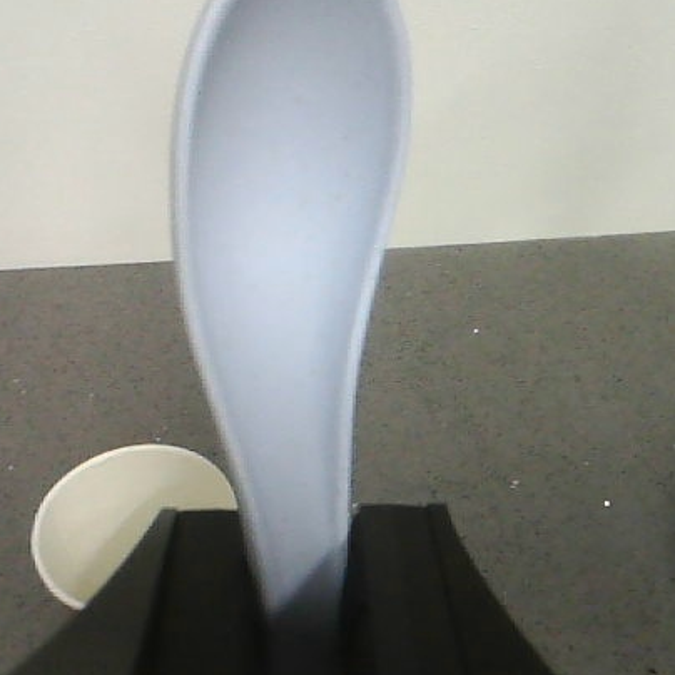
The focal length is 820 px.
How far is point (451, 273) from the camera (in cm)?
72.0
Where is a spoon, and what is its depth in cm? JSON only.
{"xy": [289, 241], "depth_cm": 11.0}
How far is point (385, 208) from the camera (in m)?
0.115
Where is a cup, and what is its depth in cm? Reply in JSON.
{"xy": [129, 517], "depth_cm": 41.9}
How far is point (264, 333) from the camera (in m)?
0.106
